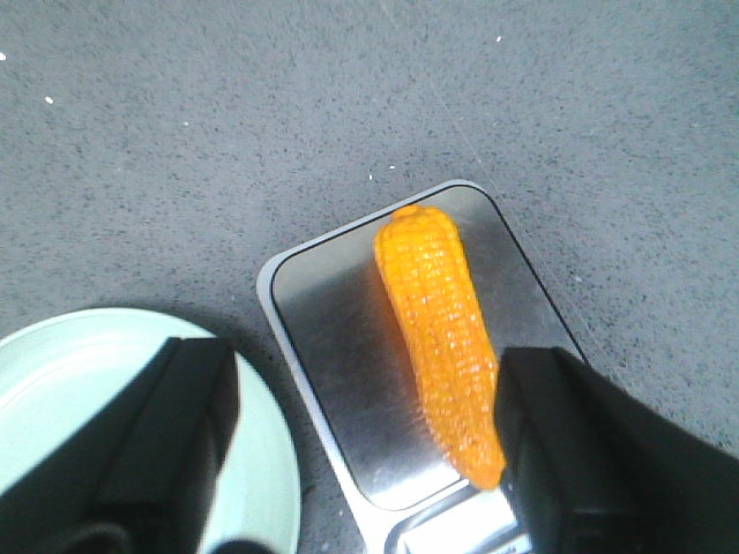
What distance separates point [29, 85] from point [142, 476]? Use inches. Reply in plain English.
Measured point to point, point [29, 85] and point [142, 476] are 15 inches apart.
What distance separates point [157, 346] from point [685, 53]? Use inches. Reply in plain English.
Measured point to point, point [157, 346] and point [685, 53] are 16 inches apart.
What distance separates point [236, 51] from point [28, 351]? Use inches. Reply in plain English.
Measured point to point, point [236, 51] and point [28, 351] are 9 inches apart.
